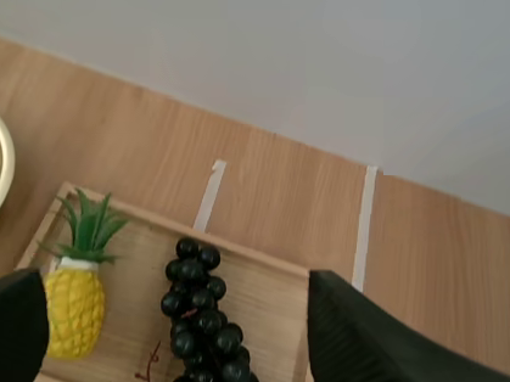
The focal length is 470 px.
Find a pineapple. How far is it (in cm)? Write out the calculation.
Pixel: (74, 288)
Edges: (55, 357), (91, 201)
Apparent size = √((91 - 55)² + (357 - 201)²) = 160 px
Physical size ≈ 11.7 cm
Depth = focal length × physical size / apparent size = 470 × 11.7 / 160 = 34.4 cm
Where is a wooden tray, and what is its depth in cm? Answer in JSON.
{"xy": [264, 302], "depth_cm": 42.3}
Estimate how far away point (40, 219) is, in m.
0.429
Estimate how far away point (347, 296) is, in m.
0.097
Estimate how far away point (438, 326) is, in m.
0.453
